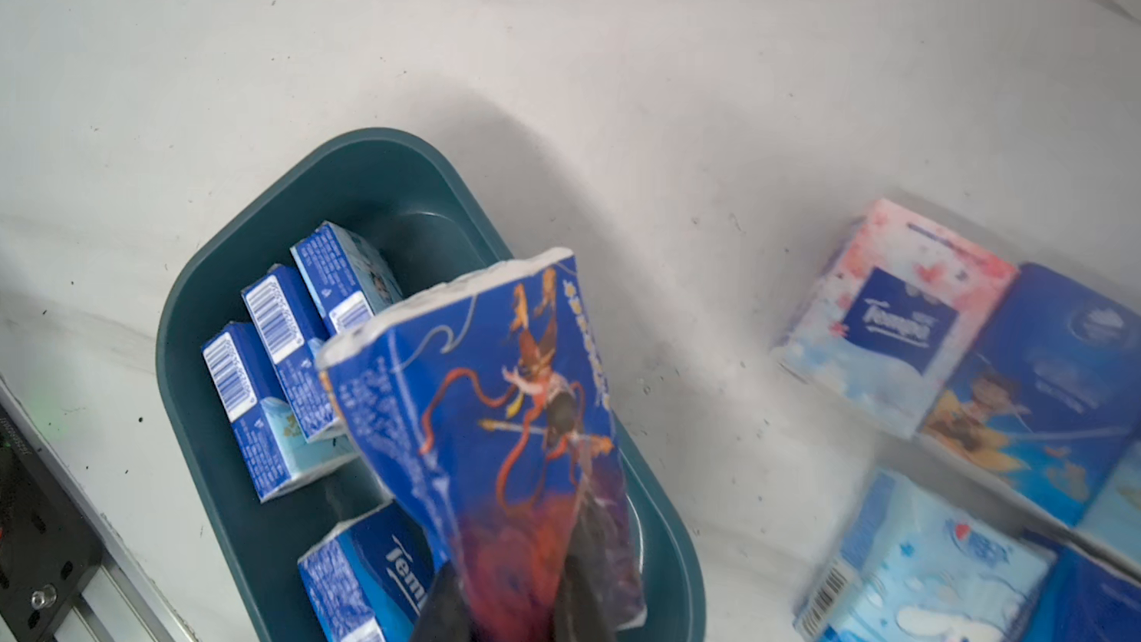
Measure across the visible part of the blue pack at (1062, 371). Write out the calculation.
Actual size: about 7.1 cm
Endpoints: (998, 477), (1107, 299)
Size in the image = sqrt((1107 - 998)^2 + (477 - 299)^2) = 209 px
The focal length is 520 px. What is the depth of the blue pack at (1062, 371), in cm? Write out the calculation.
Depth = focal length * actual size / size in the image = 520 * 7.1 / 209 = 17.7 cm
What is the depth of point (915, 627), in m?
0.184
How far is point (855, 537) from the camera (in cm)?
20.3
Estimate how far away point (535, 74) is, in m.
0.277
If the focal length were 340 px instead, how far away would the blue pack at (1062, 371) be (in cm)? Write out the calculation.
Depth = focal length * actual size / size in the image = 340 * 7.1 / 209 = 11.6 cm
